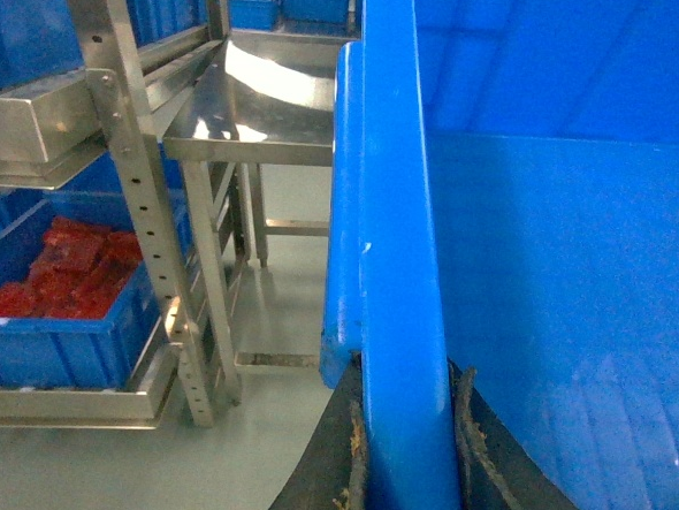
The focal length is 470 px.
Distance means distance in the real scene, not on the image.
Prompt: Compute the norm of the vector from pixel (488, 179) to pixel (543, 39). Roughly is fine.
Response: Approximately 0.08 m.

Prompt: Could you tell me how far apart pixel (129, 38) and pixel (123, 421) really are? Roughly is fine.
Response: About 0.67 m, straight-line.

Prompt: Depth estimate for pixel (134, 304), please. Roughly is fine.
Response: Estimated at 0.86 m.

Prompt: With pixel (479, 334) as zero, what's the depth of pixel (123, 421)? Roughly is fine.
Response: 0.63 m more distance.

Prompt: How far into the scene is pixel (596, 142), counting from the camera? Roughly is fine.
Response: Somewhere near 0.32 m.

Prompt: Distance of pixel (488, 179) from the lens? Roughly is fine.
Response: Maybe 0.30 m.

